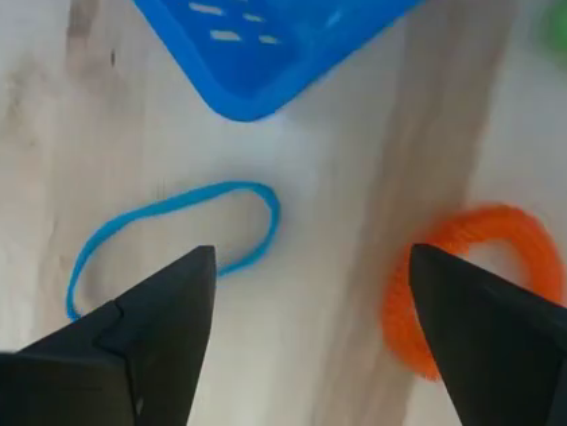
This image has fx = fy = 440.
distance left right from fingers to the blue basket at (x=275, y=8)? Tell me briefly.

1.1 centimetres to the left, approximately.

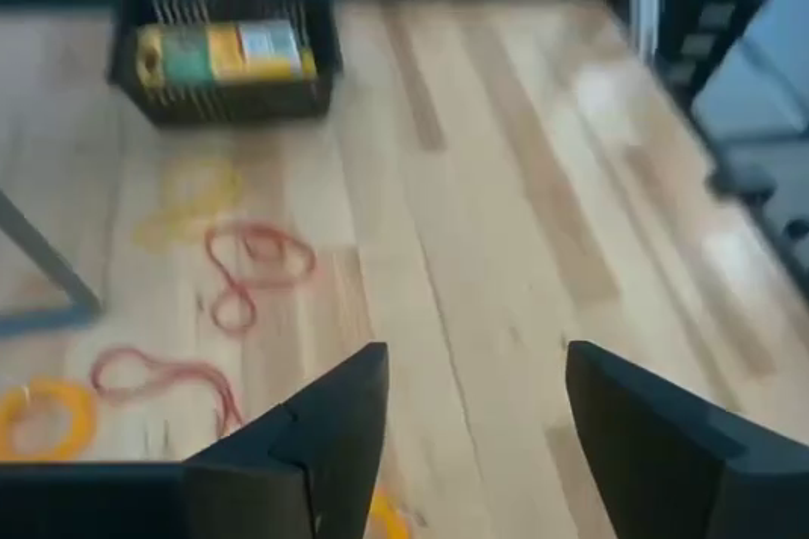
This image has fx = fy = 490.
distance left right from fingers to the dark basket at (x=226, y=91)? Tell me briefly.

16.3 centimetres to the left, approximately.

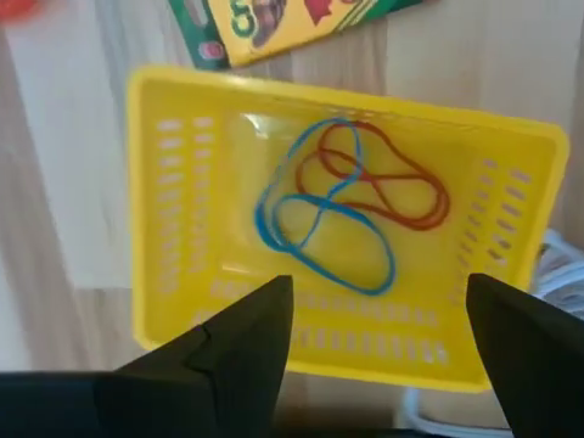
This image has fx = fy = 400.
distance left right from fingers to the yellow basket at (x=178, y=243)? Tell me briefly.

8.6 centimetres to the left, approximately.

